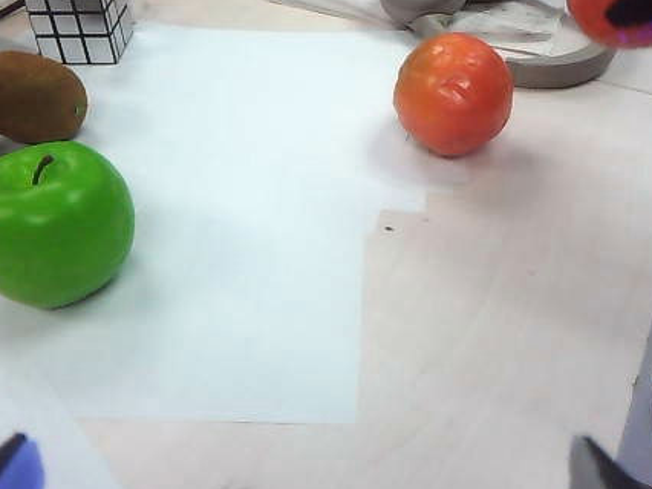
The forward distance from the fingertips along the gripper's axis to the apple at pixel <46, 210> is 20.7 cm.
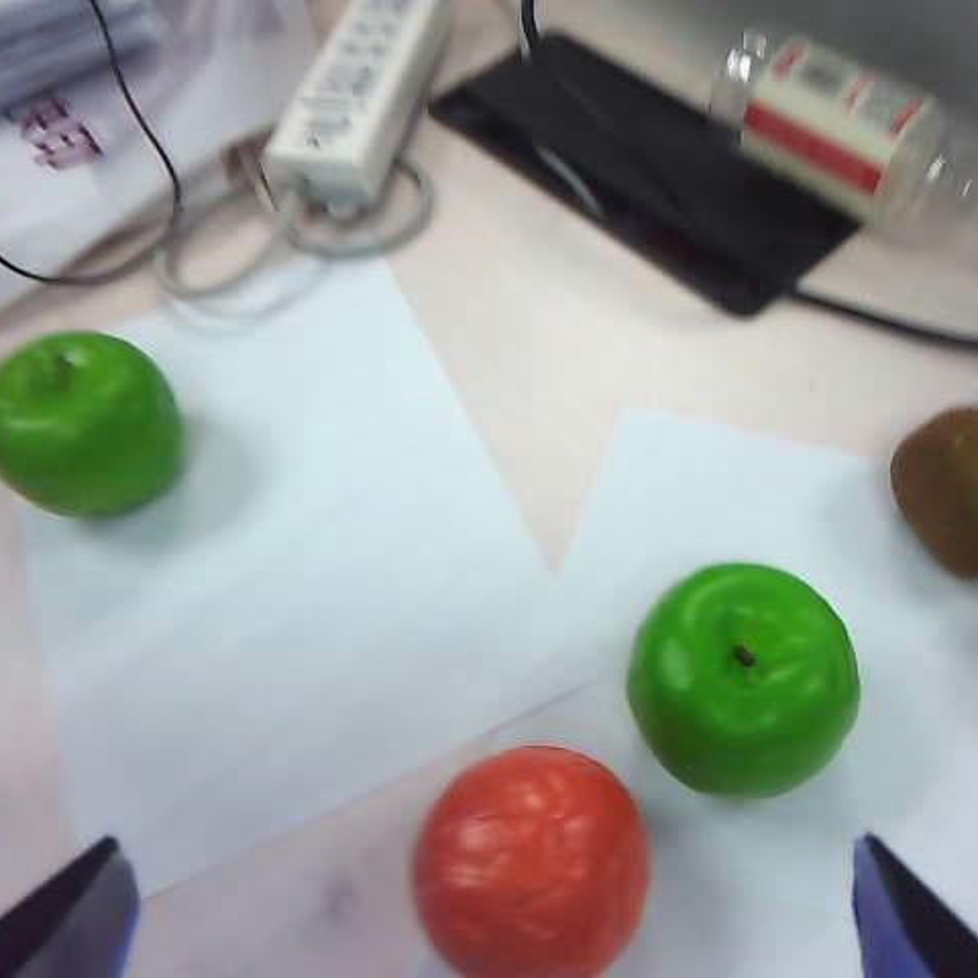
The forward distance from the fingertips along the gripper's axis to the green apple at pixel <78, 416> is 27.4 cm.
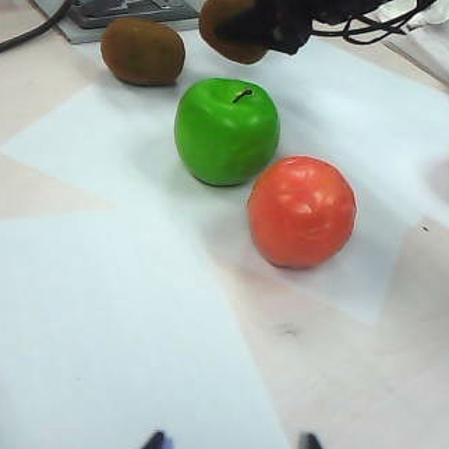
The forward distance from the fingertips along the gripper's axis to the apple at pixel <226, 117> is 35.4 cm.
